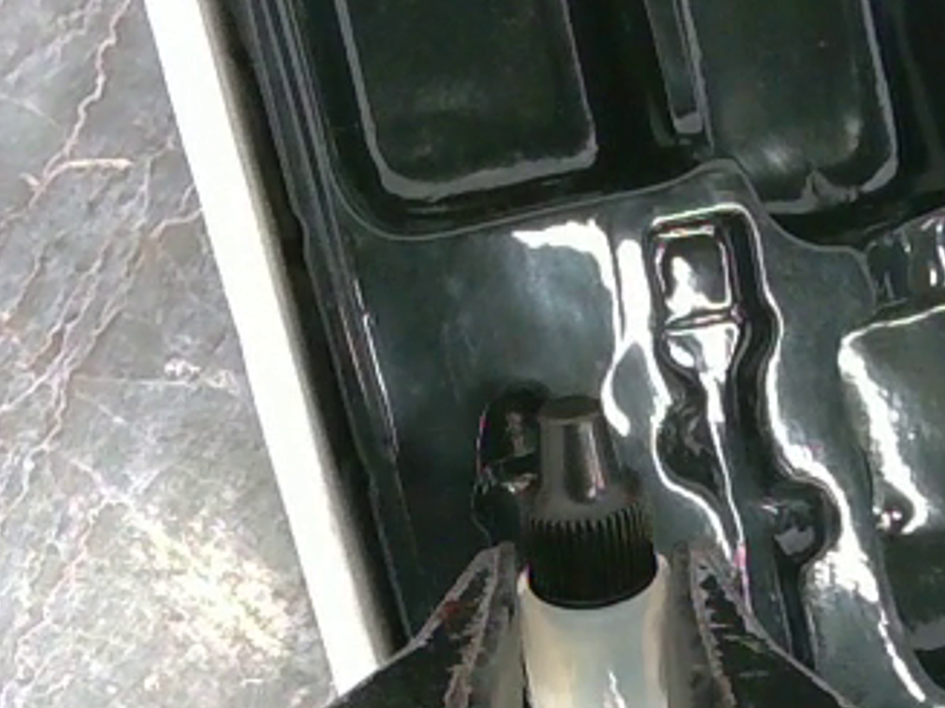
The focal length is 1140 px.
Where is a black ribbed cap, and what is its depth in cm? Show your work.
Pixel: (590, 550)
Edge pixels: (558, 399), (600, 608)
Apparent size = sqrt((600 - 558)^2 + (608 - 399)^2) = 213 px
Actual size: about 2.6 cm
Depth = focal length * actual size / apparent size = 1140 * 2.6 / 213 = 13.9 cm
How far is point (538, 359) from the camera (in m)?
0.155
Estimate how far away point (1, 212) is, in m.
0.189
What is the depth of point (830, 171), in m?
0.179
